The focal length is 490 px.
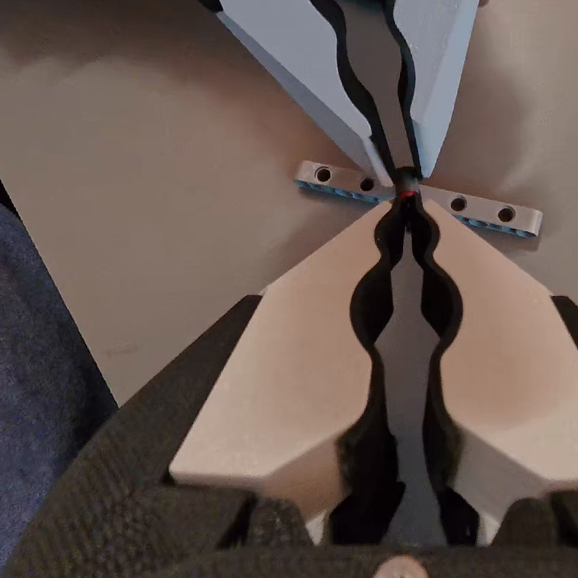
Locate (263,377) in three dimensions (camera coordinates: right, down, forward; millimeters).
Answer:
(-3, 13, 82)

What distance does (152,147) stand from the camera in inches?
8.17

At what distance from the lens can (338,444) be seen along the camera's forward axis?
70 mm

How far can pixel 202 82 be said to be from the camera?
0.674ft

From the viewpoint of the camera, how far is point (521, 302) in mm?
85

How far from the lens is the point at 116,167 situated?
0.693 feet

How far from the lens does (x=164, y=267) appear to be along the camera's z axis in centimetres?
19.6

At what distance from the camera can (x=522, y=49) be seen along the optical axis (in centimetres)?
16.0

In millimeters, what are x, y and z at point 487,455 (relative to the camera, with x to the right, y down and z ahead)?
(28, 23, 65)

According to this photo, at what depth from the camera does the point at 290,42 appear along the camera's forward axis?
0.113 metres

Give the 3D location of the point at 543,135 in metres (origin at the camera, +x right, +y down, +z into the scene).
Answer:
(0.090, -0.054, 0.153)

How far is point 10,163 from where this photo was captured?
0.750 ft
